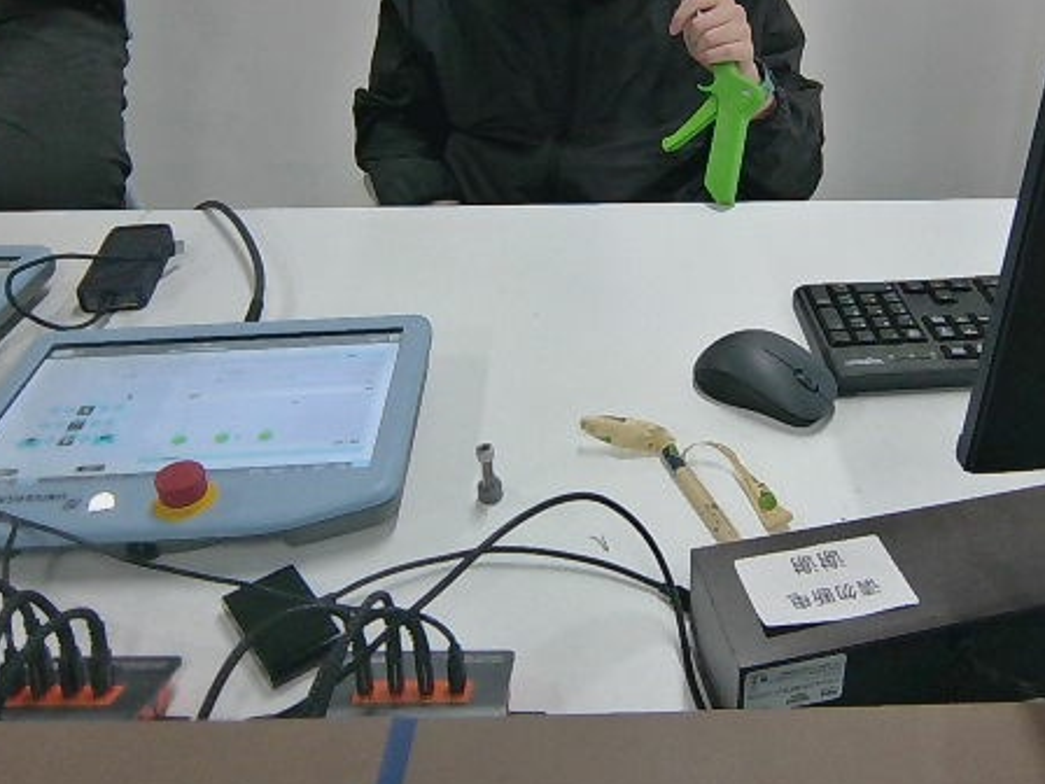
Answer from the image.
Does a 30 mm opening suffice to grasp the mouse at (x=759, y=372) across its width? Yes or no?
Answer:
no
